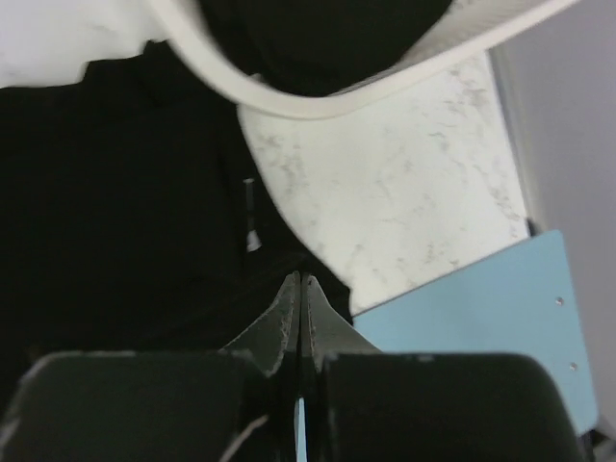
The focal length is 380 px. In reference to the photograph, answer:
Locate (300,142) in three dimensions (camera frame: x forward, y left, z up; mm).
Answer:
(278, 4, 66)

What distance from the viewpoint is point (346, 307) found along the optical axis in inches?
11.49

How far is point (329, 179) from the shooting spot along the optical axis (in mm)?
287

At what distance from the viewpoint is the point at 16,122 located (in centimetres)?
20.9

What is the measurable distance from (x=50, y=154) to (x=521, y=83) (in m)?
0.386

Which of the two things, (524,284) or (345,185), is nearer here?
(345,185)

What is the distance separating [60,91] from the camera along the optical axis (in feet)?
0.718

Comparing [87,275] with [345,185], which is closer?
[87,275]

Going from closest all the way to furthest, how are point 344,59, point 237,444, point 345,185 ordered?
point 237,444, point 344,59, point 345,185

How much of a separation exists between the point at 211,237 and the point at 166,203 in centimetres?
3.6

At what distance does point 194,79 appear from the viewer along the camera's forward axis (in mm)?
238

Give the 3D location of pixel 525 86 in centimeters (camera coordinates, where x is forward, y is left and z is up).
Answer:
(34.9, -20.5, 13.7)

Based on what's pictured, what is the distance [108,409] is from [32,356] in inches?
9.65

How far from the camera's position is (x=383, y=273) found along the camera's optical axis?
30.5cm

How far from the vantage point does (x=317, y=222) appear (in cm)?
28.4

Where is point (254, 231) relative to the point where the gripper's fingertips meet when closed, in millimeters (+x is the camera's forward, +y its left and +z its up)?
(116, 34, 21)

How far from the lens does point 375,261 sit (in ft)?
0.993

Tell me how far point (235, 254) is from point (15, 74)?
16.7cm

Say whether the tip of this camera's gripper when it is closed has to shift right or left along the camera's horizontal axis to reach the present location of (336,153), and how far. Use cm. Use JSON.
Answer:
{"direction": "right", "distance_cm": 2.5}

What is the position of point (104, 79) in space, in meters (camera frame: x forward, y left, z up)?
(0.226, 0.122, 0.092)

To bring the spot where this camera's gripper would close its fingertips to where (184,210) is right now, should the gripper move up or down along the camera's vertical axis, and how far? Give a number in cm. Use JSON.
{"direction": "up", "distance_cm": 3.5}

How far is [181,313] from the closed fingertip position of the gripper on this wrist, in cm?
12.9

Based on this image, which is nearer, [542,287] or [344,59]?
[344,59]

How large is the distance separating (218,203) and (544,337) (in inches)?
13.28

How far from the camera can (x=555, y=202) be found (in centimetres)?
36.4

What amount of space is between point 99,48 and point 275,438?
0.258 metres

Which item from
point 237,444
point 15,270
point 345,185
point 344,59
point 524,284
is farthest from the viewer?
point 524,284
